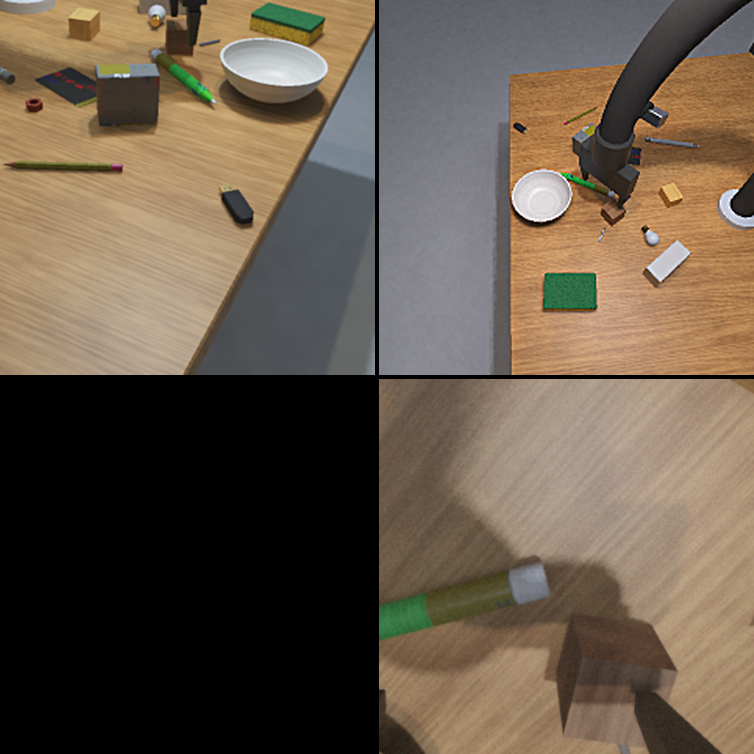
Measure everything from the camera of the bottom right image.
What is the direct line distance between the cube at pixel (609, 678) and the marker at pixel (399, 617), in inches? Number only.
3.3

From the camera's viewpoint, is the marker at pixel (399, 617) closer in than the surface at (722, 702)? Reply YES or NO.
YES

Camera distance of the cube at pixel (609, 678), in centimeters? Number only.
17.4

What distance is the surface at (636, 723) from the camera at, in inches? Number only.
7.2

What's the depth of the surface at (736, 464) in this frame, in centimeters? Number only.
18.7

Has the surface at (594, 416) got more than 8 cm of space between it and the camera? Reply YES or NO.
YES

